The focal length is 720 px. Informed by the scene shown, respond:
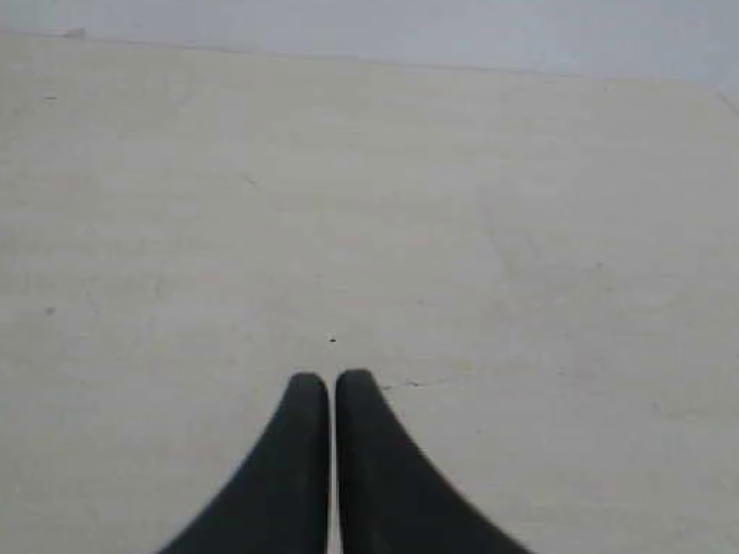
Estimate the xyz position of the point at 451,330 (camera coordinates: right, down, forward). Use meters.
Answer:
(0.045, 0.029, 0.401)

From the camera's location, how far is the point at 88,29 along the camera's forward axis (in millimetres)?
648

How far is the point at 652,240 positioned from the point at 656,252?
15mm

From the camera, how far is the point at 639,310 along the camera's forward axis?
437mm

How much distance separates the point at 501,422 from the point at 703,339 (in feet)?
0.486

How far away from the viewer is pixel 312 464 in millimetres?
90

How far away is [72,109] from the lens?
539mm

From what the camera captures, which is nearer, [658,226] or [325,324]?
[325,324]

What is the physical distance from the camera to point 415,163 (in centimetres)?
54.1

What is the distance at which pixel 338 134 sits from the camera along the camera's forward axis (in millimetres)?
562

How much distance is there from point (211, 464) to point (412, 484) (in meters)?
0.247

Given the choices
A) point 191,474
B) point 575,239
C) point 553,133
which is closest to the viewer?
point 191,474

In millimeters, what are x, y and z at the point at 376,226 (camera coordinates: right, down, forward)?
(4, -33, 469)

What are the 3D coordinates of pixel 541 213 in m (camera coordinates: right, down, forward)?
(0.121, -0.045, 0.509)

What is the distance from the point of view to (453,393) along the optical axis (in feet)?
1.198

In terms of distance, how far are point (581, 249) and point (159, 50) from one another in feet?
1.380

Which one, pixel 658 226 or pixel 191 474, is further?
pixel 658 226

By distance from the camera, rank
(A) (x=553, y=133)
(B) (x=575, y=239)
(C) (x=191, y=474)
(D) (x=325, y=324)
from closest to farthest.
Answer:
(C) (x=191, y=474) < (D) (x=325, y=324) < (B) (x=575, y=239) < (A) (x=553, y=133)

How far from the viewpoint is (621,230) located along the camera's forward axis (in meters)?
0.506

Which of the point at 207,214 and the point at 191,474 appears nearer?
the point at 191,474

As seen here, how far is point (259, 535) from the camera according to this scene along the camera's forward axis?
0.244ft

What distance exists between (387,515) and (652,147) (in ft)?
1.970

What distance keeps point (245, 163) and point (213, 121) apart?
69mm
